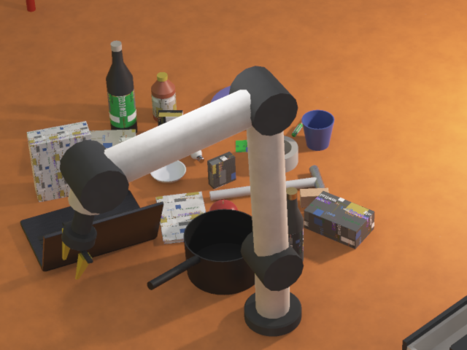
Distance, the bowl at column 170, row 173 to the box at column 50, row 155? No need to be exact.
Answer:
About 1 foot, straight-line.
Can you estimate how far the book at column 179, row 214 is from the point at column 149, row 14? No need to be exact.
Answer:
My estimate is 3 feet.
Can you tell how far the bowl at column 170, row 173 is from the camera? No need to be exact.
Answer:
About 13 feet from the camera.
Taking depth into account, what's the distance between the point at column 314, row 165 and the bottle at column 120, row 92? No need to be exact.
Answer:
Close to 2 feet.
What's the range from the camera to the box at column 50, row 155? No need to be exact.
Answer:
Depth: 13 feet.
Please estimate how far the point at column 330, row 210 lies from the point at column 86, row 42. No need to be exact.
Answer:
Close to 4 feet.
